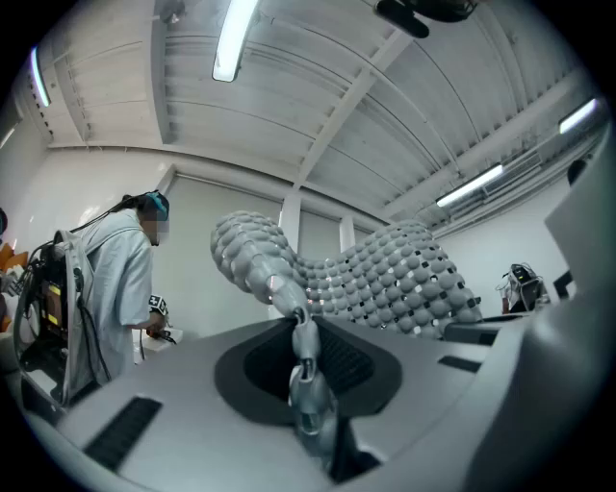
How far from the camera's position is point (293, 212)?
5.858 ft

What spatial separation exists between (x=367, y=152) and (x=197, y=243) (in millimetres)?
2136

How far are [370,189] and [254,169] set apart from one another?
1.676 m

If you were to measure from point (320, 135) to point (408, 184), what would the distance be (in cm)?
151.2

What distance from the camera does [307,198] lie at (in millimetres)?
1913

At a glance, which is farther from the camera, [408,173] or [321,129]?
[408,173]

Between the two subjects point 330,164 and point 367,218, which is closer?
point 330,164

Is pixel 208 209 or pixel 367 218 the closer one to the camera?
pixel 208 209

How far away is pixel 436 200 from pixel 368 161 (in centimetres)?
124.9

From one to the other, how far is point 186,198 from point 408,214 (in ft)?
11.707

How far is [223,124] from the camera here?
44.94 inches

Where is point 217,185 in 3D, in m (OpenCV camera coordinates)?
(-1.099, -0.739, 1.556)

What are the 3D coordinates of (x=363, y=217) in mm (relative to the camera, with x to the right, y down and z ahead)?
(953, -473, 2323)

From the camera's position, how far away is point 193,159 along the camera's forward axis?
132.3 centimetres

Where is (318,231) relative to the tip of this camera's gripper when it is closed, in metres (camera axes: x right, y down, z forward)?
(0.156, -0.260, 1.919)

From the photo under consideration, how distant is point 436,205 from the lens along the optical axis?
2144mm

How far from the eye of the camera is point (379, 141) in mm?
1331

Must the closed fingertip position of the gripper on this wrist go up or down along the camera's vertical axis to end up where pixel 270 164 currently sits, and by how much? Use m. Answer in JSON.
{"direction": "up", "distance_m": 1.046}

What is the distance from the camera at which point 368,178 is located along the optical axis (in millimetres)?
1847

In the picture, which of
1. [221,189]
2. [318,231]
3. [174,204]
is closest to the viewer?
[174,204]

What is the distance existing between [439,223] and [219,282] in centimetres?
423.5

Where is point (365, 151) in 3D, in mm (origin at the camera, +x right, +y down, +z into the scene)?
(693, -1118, 1472)

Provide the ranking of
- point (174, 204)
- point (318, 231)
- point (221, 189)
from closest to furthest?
point (174, 204) → point (221, 189) → point (318, 231)

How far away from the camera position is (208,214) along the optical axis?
141.6cm

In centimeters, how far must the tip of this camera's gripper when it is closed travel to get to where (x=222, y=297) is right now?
146.3

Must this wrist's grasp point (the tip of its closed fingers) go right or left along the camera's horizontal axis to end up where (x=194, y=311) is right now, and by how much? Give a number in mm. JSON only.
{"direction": "left", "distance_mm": 1032}

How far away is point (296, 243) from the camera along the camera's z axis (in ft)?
5.465
